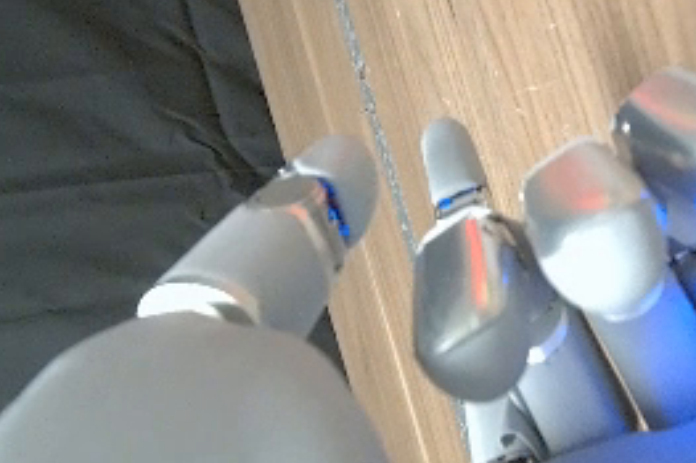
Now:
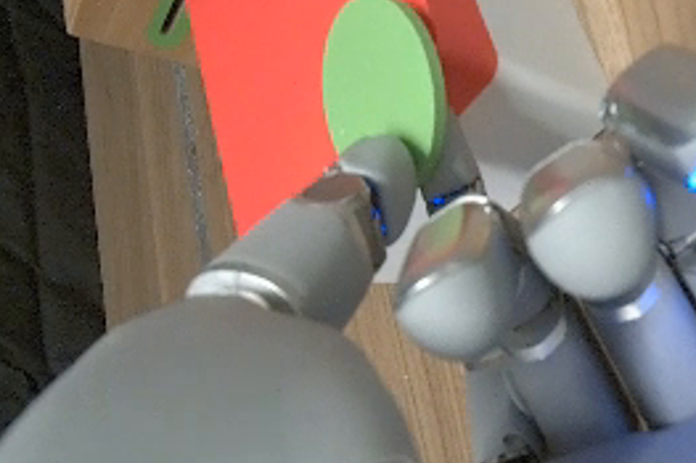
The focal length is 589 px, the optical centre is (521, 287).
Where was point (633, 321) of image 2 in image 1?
moved
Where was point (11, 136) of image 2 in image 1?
out of view
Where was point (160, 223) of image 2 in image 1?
out of view
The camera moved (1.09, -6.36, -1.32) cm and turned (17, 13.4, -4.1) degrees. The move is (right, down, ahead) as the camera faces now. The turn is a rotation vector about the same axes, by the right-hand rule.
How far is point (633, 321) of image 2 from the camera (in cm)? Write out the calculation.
In image 1: it moved, so can't triangulate
Depth ≈ 9.1 cm
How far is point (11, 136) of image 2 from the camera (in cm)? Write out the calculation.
In image 1: out of view, so can't triangulate
Depth ≈ 59.3 cm
